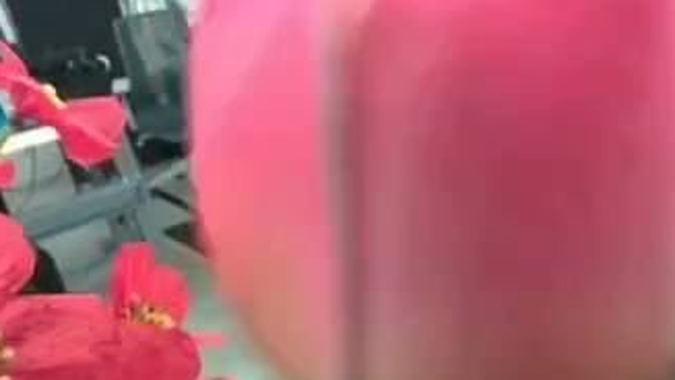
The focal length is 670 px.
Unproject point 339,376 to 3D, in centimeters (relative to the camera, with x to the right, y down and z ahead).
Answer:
(0.0, 1.9, 6.8)

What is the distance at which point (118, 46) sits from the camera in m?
4.727

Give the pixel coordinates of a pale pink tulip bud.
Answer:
(473, 151)

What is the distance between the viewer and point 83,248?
3.602 meters

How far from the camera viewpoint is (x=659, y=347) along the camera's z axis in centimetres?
6.3

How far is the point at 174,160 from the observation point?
15.046 feet

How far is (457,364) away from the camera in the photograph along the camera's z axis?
6.4cm

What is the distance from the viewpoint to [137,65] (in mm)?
4755

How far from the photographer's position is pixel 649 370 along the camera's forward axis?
63 mm

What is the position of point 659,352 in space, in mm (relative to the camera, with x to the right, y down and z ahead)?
(33, 16, 63)

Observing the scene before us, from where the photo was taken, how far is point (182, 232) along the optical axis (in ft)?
12.857
